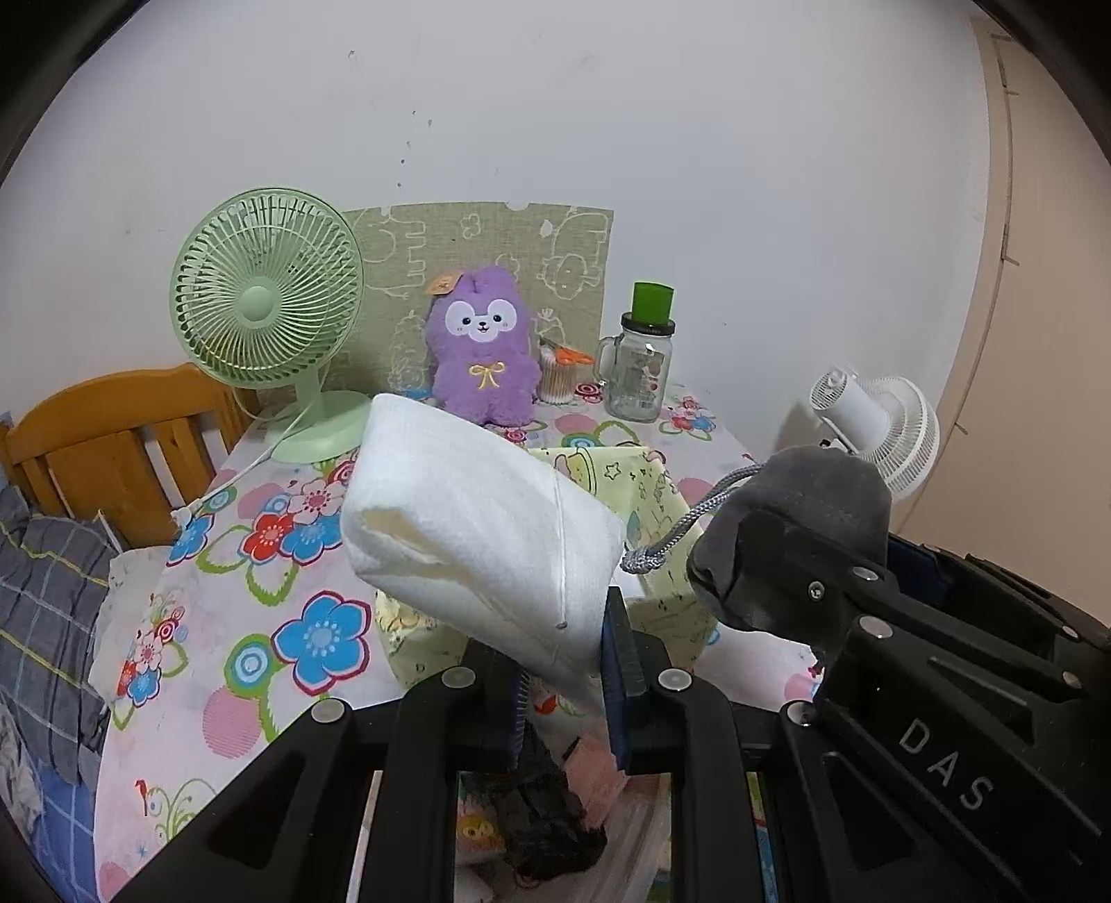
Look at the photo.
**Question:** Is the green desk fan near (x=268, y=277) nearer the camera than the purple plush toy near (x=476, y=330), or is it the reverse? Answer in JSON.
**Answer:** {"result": "green desk fan"}

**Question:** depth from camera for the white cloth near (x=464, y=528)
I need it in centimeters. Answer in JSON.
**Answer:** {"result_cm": 7.6}

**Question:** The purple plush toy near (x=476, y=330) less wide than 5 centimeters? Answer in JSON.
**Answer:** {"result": false}

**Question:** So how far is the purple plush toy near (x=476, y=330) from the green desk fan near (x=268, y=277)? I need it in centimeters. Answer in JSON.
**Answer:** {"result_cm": 26.3}

